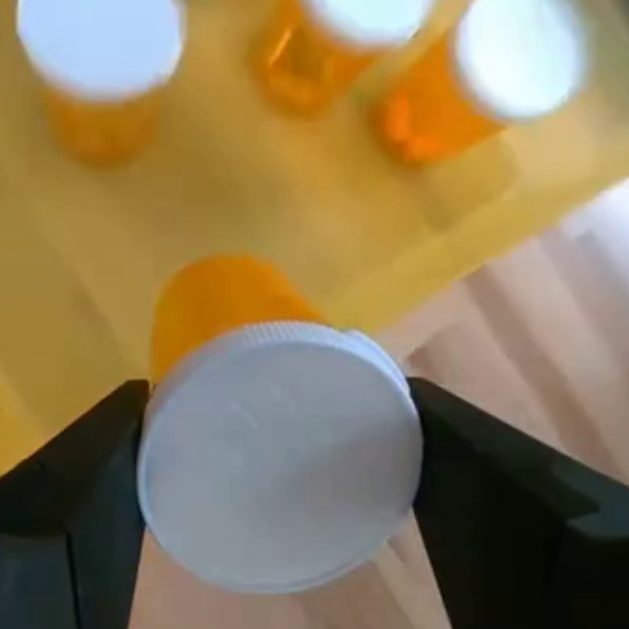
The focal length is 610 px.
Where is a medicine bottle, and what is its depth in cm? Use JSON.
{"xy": [273, 456], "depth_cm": 9.0}
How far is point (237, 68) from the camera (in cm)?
24.2
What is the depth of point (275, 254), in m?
0.24
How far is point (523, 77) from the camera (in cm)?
19.3
